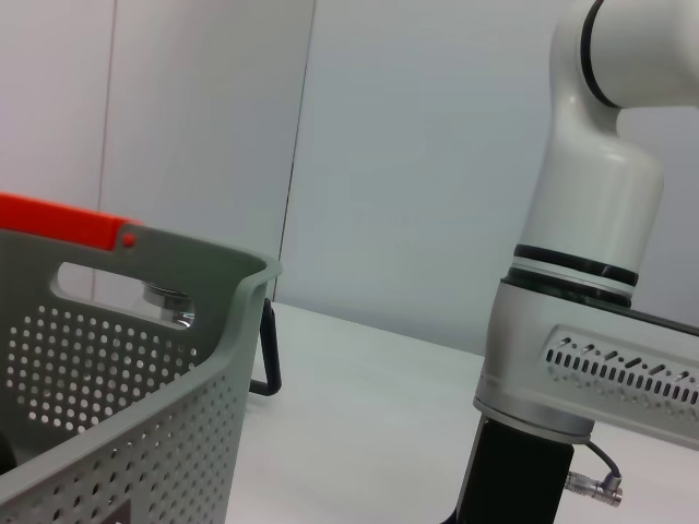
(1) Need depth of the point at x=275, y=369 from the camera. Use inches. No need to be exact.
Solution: 24 in
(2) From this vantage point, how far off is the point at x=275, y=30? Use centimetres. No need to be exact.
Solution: 85 cm
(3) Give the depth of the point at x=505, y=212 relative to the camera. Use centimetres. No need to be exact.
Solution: 91 cm
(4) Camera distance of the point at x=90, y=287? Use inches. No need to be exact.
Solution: 25 in
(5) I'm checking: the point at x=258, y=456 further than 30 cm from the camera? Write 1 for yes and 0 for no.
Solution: 1
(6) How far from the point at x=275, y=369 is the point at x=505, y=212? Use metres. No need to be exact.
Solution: 0.44 m
